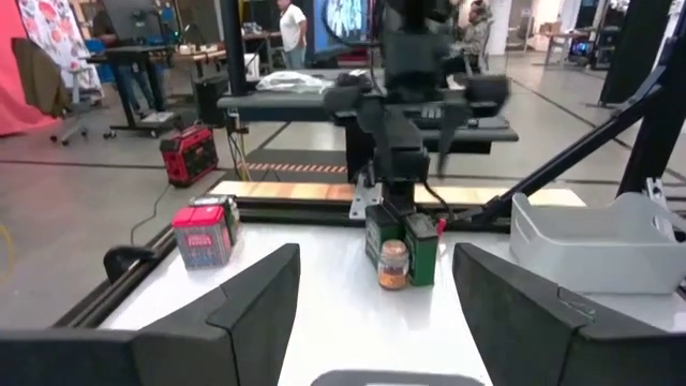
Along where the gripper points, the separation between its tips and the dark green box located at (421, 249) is 0.294 meters.
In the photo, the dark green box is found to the right of the gripper.
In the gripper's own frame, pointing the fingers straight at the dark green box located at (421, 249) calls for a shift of 0.084 meters to the right and 0.157 meters down.
